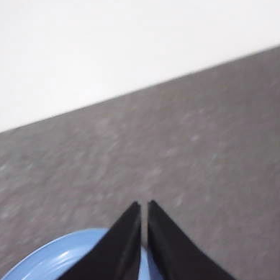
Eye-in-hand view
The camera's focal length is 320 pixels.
Question: At what distance from the camera does the blue plate at (51, 273) appear in millimeters?
Answer: About 367 mm from the camera.

Question: Should the hand be moved left or right to match up with the blue plate at (51, 273)?
Answer: From what I can see, left.

Question: how much up/down does the arm need to go, in the gripper frame, to face the blue plate at (51, 273) straight on
Use millimeters.
Answer: 207 mm down relative to the gripper axis.

